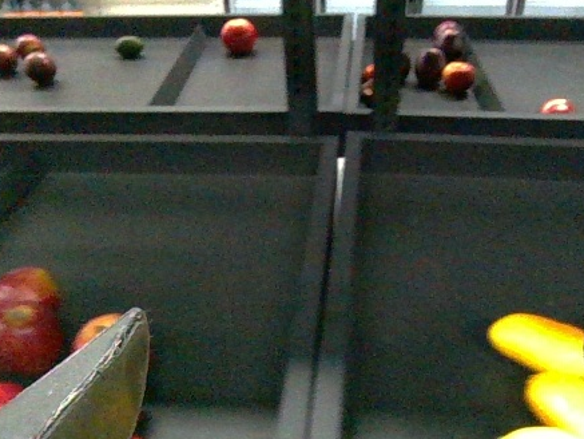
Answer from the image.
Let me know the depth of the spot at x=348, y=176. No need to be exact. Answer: 80 centimetres.
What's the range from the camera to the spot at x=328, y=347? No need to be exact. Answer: 53 centimetres.
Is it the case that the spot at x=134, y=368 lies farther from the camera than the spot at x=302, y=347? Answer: Nope.
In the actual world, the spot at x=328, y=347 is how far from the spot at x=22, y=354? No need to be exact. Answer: 32 centimetres.
